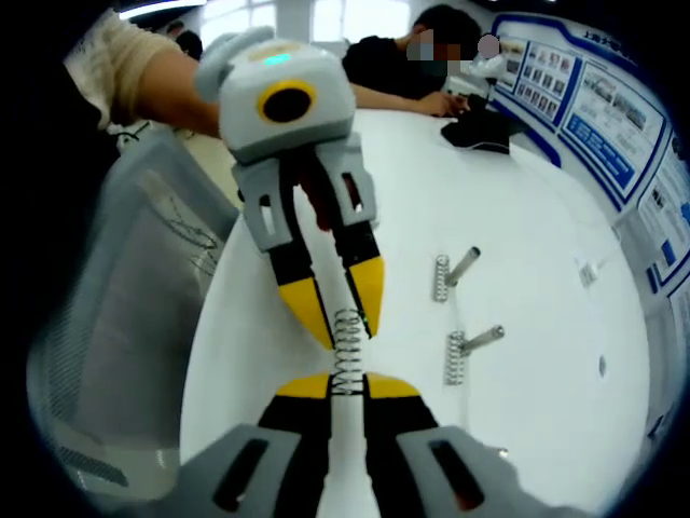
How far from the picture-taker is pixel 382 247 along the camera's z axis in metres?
0.249

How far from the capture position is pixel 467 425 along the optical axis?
0.492 ft

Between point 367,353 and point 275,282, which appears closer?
point 367,353

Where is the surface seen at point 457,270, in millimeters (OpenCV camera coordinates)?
(109, 4, 210)

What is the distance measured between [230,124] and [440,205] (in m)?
0.287

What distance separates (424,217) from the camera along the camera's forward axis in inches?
11.09

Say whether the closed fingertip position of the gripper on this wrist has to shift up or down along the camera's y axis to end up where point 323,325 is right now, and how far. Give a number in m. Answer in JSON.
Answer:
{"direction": "up", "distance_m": 0.028}

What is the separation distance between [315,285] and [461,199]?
294mm

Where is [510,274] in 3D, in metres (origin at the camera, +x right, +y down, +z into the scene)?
(0.212, 0.010, 0.242)

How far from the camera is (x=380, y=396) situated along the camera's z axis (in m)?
0.077

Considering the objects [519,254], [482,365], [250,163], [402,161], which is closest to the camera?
[250,163]

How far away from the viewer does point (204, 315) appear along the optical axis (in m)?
0.192

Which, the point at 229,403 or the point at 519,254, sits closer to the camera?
the point at 229,403

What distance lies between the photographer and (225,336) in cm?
18.4

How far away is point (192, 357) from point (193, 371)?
1.4 cm

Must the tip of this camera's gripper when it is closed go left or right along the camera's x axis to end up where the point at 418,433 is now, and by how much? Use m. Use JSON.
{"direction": "right", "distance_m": 0.017}

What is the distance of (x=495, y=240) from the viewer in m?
0.272

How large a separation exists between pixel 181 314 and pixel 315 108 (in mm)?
270

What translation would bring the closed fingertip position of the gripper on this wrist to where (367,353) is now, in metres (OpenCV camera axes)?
(0.012, 0.014, 0.062)

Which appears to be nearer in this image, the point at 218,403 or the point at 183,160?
the point at 218,403

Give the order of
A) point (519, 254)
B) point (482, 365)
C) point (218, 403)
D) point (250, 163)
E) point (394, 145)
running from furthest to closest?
point (394, 145) > point (519, 254) > point (482, 365) > point (218, 403) > point (250, 163)

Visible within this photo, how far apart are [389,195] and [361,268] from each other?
205mm

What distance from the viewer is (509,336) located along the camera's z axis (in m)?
0.199

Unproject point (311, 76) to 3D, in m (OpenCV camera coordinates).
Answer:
(-0.017, -0.084, 0.072)

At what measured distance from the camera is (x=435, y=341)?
0.641ft

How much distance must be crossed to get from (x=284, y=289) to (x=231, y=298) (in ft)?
0.380

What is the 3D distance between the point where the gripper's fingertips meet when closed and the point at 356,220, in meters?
0.088
